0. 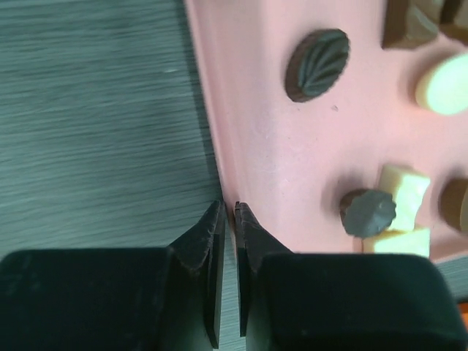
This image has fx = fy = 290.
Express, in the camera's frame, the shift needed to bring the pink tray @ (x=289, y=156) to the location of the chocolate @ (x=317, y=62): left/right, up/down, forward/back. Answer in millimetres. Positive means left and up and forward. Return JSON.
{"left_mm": -9, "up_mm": 43, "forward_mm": -20}

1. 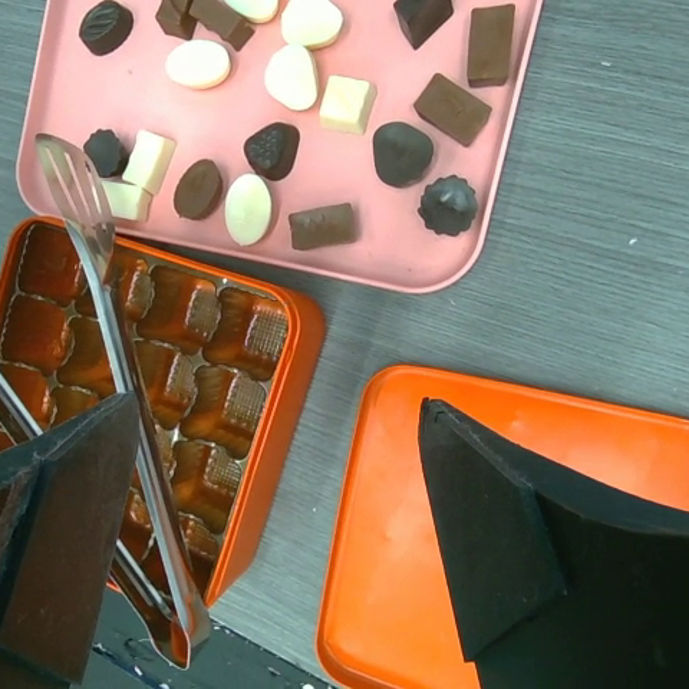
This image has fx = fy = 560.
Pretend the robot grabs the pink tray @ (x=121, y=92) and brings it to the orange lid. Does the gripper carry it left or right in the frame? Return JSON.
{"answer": "right"}

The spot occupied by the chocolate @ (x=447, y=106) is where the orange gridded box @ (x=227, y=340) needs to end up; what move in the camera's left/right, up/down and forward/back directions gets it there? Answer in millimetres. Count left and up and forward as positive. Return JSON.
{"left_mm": -118, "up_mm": 121, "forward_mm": -45}

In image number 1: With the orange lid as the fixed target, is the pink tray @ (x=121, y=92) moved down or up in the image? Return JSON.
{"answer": "down"}

